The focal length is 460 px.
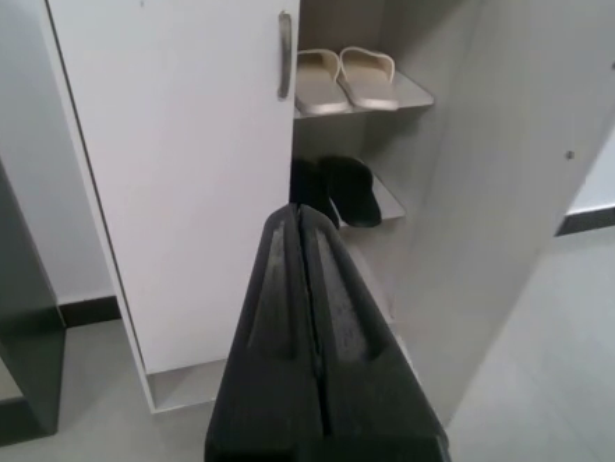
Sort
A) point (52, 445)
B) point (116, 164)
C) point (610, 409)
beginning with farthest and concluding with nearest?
point (610, 409) → point (52, 445) → point (116, 164)

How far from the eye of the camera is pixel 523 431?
803mm

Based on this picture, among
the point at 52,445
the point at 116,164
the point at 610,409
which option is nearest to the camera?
the point at 116,164

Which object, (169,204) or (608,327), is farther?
(608,327)

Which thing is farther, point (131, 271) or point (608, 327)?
point (608, 327)

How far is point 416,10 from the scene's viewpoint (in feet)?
2.06

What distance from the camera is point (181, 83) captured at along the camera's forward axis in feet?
1.41

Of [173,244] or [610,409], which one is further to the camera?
[610,409]

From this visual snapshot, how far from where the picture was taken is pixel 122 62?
0.40m

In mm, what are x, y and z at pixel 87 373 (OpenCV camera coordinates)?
(-401, 259, 778)

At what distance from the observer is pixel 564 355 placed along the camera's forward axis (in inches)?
36.37

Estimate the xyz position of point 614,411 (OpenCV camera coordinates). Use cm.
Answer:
(54.4, 32.2, 85.5)

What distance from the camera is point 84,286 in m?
0.82

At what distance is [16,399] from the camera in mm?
603

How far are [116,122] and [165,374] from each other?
0.50 metres

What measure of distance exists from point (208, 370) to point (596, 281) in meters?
0.88

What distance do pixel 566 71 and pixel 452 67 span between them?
14.4cm

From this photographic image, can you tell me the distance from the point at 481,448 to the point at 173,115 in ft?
2.34

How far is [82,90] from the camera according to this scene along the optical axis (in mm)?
401

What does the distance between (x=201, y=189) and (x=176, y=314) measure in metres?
0.20

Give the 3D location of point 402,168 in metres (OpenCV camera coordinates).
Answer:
(0.142, -0.096, 0.712)

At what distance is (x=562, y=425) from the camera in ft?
2.70

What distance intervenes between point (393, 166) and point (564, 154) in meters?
0.28
